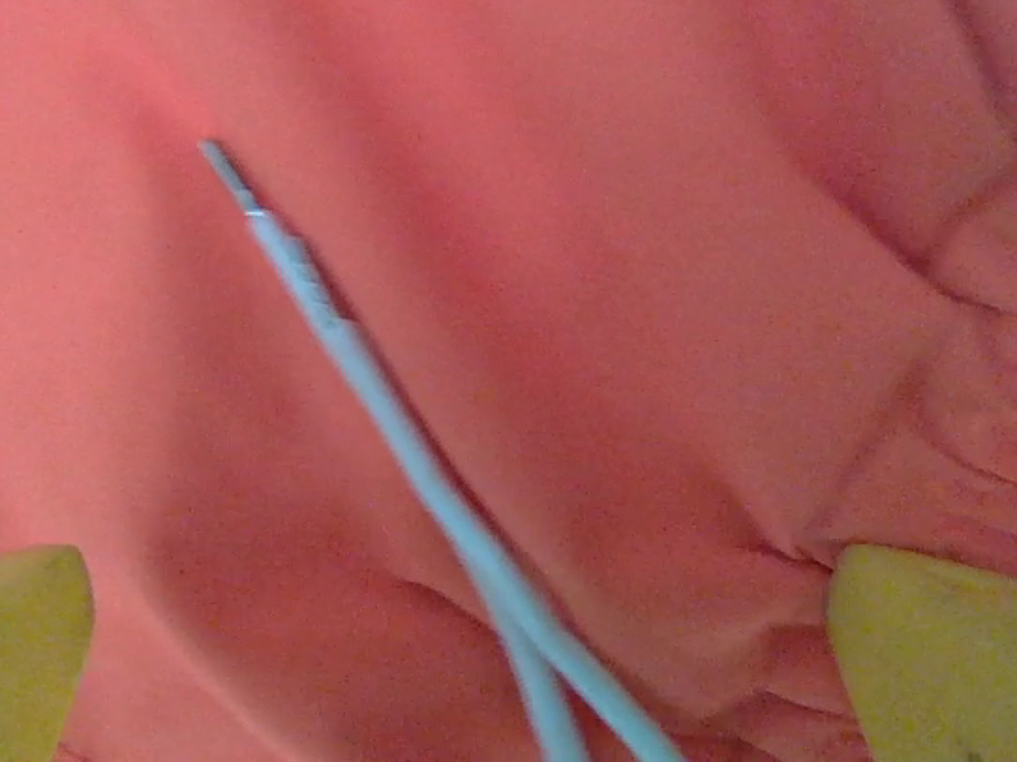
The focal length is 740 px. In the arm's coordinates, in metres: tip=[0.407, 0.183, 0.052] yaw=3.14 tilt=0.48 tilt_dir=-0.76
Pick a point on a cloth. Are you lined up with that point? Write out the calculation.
Cloth: pixel (661, 152)
Going straight down, the gripper lands at: (489, 543)
Gap right in the picture: about 0.022 m
Gap up in the picture: about 0.054 m
Picture right, in the arm's axes = (cos(yaw), sin(yaw)) = (cos(3.14), sin(3.14)) = (-1.000, 0.002)
Picture up, in the arm's axes = (-sin(yaw), cos(yaw)) = (-0.002, -1.000)
Move = gap right * picture right + gap up * picture up = 0.022 * (-1.000, 0.002) + 0.054 * (-0.002, -1.000) = (-0.022, -0.054) m
Goal = tip + move = (0.407, 0.183) + (-0.022, -0.054) = (0.385, 0.129) m
Distance to move = sqrt((-0.022)^2 + (-0.054)^2) = 0.058 m
Lined up (within 0.02 m)? 0.058 >= 0.02, so no
